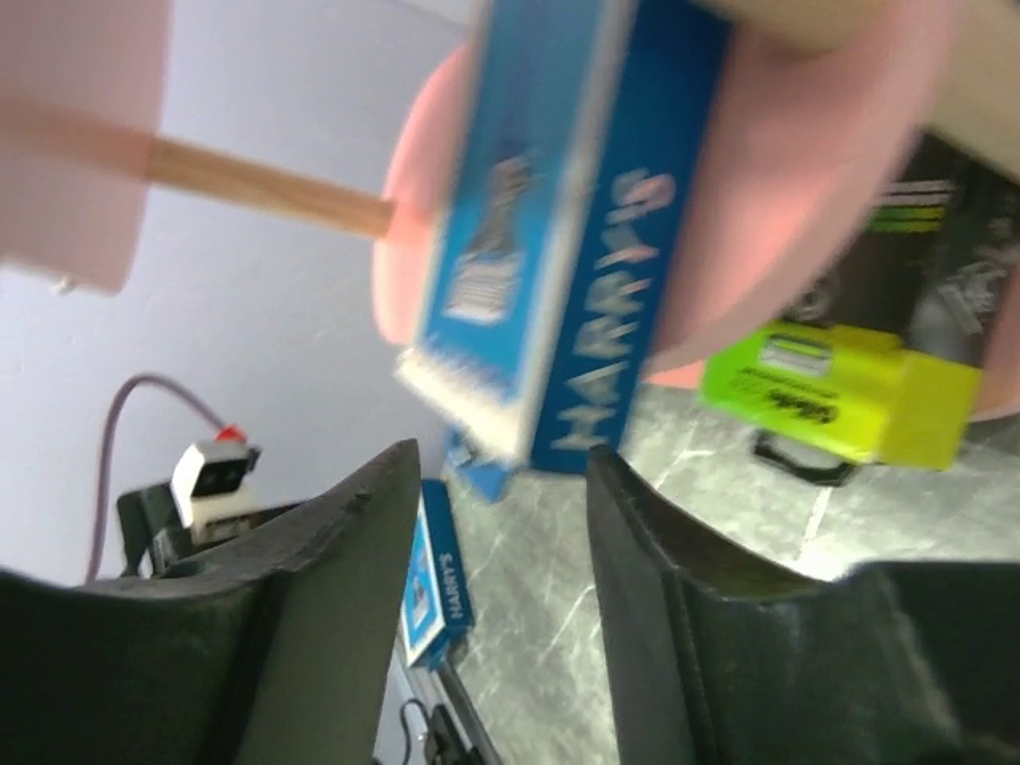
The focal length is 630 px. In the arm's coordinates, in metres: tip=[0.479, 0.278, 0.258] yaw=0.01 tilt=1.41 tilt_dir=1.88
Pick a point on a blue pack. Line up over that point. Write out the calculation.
Blue pack: pixel (596, 88)
Spot straight below the gripper: (1016, 522)
Offset right in the picture ≈ 0.032 m (measured in the arm's xy plane; from this camera angle, the point appears left of the landing spot)
Offset up in the picture ≈ 0.089 m
Picture right, in the arm's axes = (cos(yaw), sin(yaw)) = (cos(0.01), sin(0.01)) = (1.000, 0.010)
Picture up, in the arm's axes = (-sin(yaw), cos(yaw)) = (-0.010, 1.000)
Move = offset right · picture right + offset up · picture up = 0.032 · (1.000, 0.010) + 0.089 · (-0.010, 1.000) = (0.031, 0.089) m
Target = tip + move = (0.479, 0.278) + (0.031, 0.089) = (0.510, 0.367) m
Length of the move = √(0.031² + 0.089²) = 0.094 m
Lined up before the move (within 0.02 m)? 0.094 ≥ 0.02, so no
